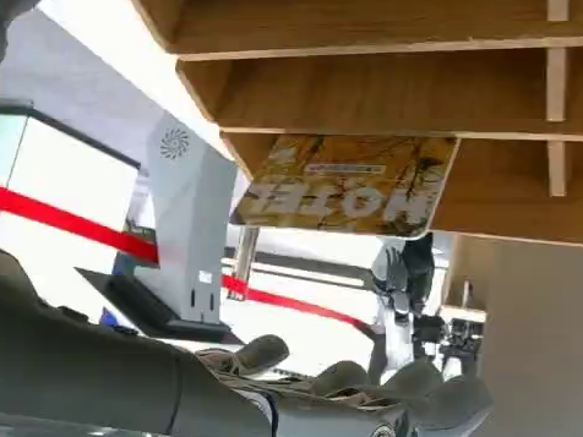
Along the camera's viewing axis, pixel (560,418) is 26.6 centimeters out.
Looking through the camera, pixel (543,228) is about 14.8 centimeters away.
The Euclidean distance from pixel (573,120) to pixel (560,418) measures 20.9 centimeters.
